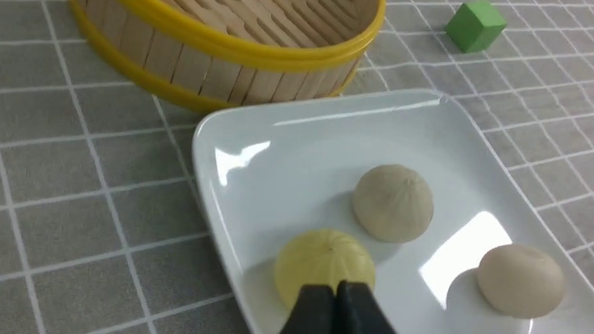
Which lies at a shorter distance from the camera: the point at (455, 84) or the point at (453, 221)?
That would be the point at (453, 221).

For this image, determine the depth of the point at (98, 0). Measure in mm.
The point at (98, 0) sits about 373 mm away.

depth from camera for the point at (181, 68)
Measure in mm.
Estimated at 372 mm.

Please tell me whether the point at (253, 255) or the point at (589, 296) is farther from the camera.
The point at (589, 296).

Tell me the distance from the camera to the point at (158, 148). Measure in mm.
I'd estimate 374 mm.

Distance between the point at (181, 68) and the point at (158, 148) please
Measure in mm.
Estimated: 51 mm.

